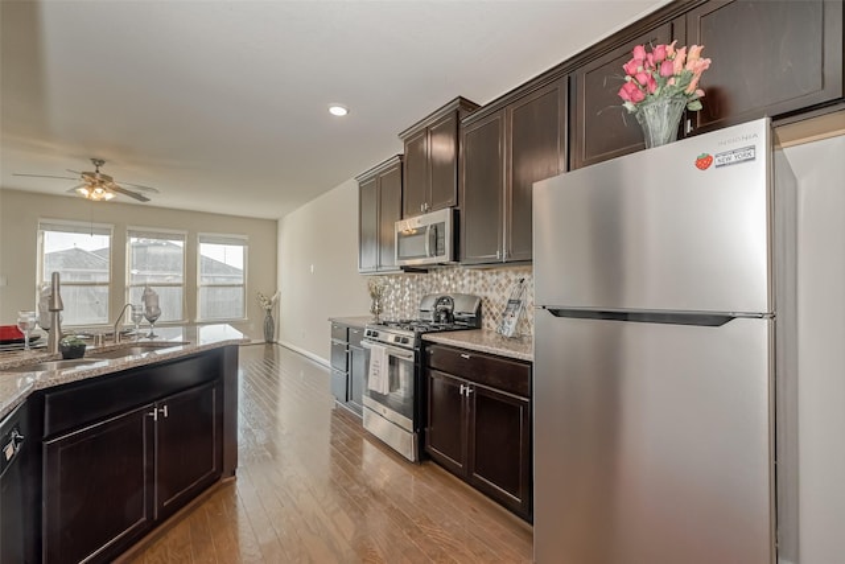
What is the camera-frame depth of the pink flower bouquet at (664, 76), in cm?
140.1
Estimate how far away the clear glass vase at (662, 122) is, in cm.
142.3
